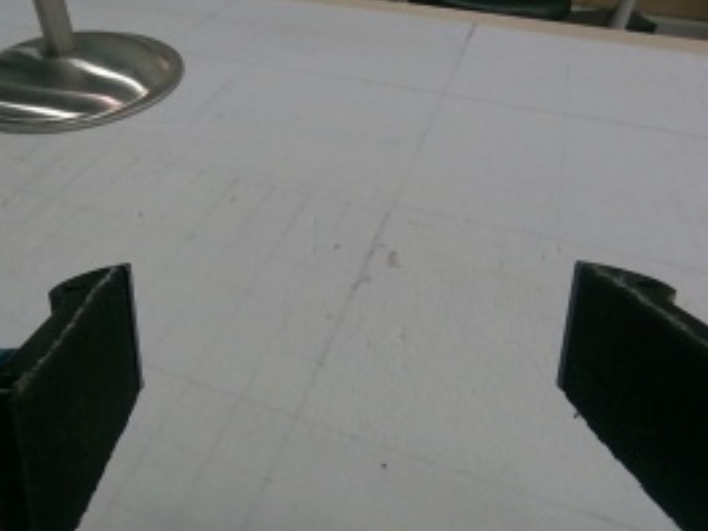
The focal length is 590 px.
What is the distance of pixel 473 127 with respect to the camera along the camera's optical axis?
1.129ft

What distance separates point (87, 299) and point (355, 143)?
0.840 feet

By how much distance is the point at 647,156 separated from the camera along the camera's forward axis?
0.33m

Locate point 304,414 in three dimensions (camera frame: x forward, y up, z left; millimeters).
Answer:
(193, -50, 17)

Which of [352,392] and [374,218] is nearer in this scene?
[352,392]

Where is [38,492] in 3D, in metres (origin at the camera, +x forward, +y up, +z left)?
(0.063, -0.026, 0.036)

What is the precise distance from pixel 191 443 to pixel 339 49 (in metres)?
0.32

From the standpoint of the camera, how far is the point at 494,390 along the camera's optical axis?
20.7cm

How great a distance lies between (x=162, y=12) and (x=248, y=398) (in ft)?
1.27

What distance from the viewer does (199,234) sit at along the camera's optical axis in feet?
0.84

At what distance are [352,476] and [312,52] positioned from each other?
321mm

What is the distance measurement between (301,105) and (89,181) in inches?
5.28

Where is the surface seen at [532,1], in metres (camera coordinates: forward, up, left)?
(1.138, 0.495, -0.330)

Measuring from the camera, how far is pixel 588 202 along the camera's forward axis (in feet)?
0.97

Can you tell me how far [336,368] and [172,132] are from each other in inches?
7.33

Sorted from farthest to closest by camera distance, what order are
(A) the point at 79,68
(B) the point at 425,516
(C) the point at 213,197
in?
(A) the point at 79,68 → (C) the point at 213,197 → (B) the point at 425,516

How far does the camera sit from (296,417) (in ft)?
0.63

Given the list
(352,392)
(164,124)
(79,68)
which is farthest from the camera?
(79,68)

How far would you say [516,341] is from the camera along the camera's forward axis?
0.23 m

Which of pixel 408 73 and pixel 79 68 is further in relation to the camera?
pixel 408 73

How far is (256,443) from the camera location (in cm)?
18.4

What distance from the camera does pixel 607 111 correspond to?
367 millimetres
